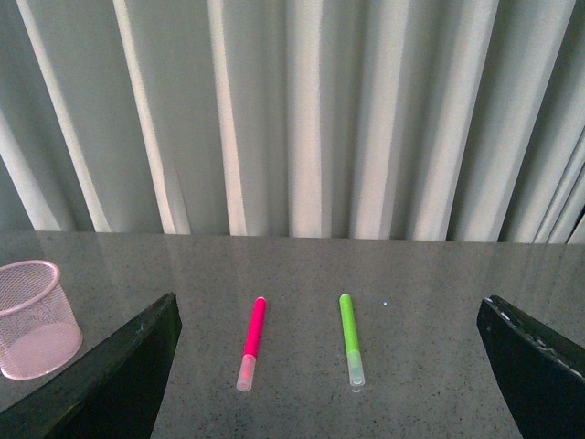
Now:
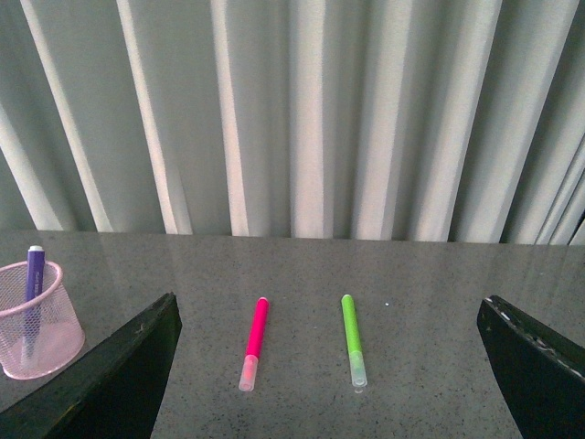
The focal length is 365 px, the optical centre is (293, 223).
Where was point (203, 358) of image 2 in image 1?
[201, 357]
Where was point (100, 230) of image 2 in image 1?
[97, 230]
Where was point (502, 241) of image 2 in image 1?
[500, 240]
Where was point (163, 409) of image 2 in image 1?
[160, 409]
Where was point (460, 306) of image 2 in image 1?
[458, 305]
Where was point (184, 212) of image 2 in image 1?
[182, 212]
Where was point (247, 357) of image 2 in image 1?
[244, 356]
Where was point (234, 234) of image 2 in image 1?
[232, 234]
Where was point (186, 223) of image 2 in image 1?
[184, 223]
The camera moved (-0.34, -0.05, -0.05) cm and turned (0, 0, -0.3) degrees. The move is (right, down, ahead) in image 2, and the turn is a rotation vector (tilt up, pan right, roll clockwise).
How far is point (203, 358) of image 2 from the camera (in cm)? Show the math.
In image 1: (201, 357)
Lens distortion: small
Without the rotation = (201, 357) rotated by (0, 0, 0.3) degrees = (200, 357)
Disparity in x = 200 - 203 = -3 px, too small to triangulate
Depth by eye ≈ 42.0 cm
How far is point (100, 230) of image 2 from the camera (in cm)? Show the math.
In image 1: (97, 230)
Lens distortion: small
Without the rotation = (97, 230) rotated by (0, 0, 0.3) degrees = (97, 229)
Disparity in x = 97 - 100 = -3 px, too small to triangulate
Depth by eye ≈ 68.0 cm
